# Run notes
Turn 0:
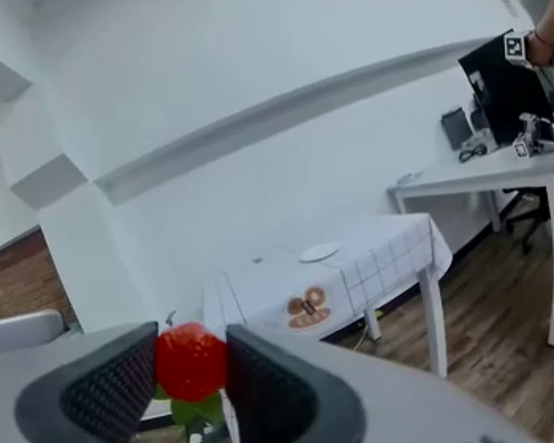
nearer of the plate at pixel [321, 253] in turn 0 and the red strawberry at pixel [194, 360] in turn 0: The red strawberry
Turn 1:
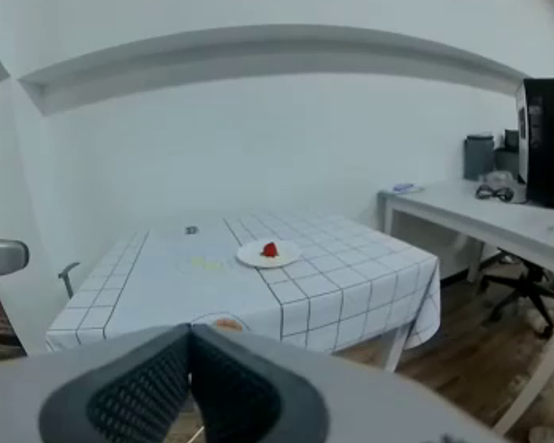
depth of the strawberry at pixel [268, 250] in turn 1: 0.58 metres
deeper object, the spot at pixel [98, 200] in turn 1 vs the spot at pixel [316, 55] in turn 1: The spot at pixel [316, 55] in turn 1
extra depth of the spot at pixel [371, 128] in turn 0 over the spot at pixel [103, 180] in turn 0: 0.45 metres
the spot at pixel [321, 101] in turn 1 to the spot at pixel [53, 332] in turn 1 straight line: 1.12 metres
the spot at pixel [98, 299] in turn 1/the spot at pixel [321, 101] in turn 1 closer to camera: The spot at pixel [98, 299] in turn 1
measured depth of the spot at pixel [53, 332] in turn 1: 0.26 metres
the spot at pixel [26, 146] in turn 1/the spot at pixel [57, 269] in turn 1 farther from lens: The spot at pixel [57, 269] in turn 1
